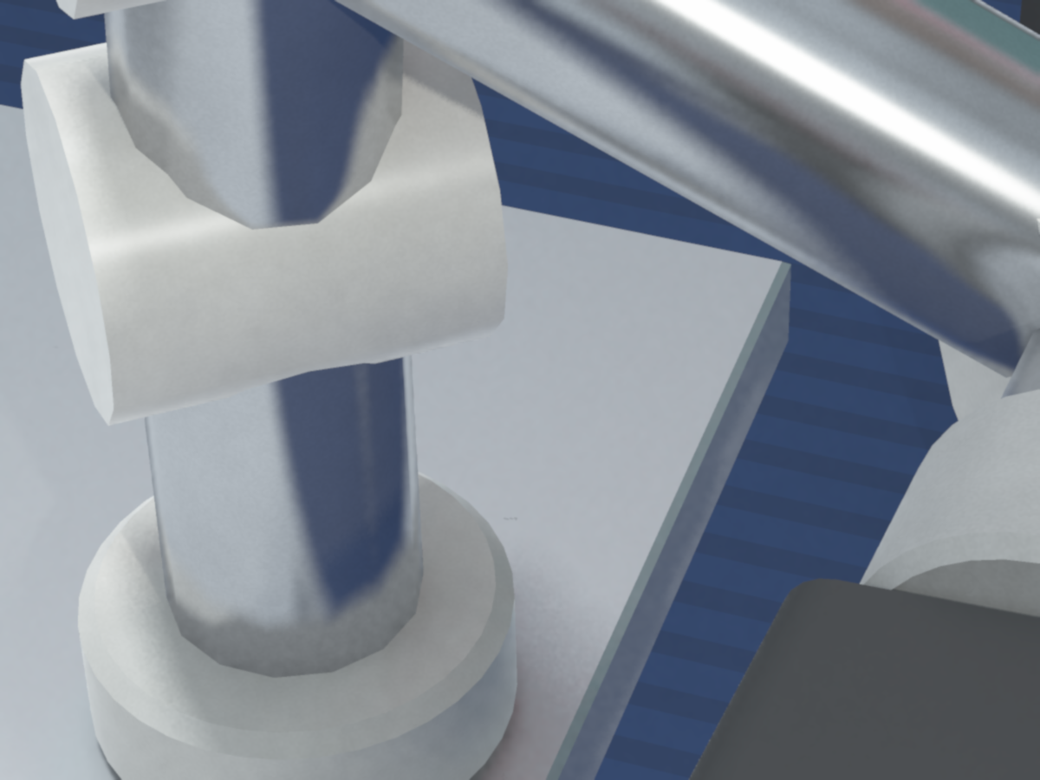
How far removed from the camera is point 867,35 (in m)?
0.590

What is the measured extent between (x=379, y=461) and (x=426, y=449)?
5.21 inches

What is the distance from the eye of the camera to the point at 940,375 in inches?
77.04

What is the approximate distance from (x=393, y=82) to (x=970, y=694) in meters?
0.186

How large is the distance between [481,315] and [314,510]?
0.059 metres

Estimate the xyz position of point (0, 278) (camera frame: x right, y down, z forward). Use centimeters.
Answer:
(-13.4, -2.9, 89.3)

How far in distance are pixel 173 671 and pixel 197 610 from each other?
0.048 feet

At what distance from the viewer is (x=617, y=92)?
0.590m

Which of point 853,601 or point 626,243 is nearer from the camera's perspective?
point 853,601

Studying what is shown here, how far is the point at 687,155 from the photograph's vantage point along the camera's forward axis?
0.598 m

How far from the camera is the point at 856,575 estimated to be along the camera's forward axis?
6.029 feet

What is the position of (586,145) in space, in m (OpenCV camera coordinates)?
(0.041, -0.150, 2.124)

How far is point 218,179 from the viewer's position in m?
0.641

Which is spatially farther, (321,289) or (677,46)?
(321,289)

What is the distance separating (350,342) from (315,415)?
0.024m

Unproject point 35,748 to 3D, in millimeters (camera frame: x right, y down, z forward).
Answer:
(-108, 80, 770)

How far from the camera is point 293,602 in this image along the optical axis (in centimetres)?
72.2

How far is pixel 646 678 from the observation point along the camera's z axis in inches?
70.26

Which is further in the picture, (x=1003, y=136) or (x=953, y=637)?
(x=1003, y=136)

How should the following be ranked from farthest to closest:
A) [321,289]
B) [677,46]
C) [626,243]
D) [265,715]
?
[626,243], [265,715], [321,289], [677,46]

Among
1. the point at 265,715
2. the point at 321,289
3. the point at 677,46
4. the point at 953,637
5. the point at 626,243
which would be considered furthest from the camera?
the point at 626,243

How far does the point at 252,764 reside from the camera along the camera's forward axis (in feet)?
2.381

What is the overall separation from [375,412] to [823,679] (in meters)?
0.194
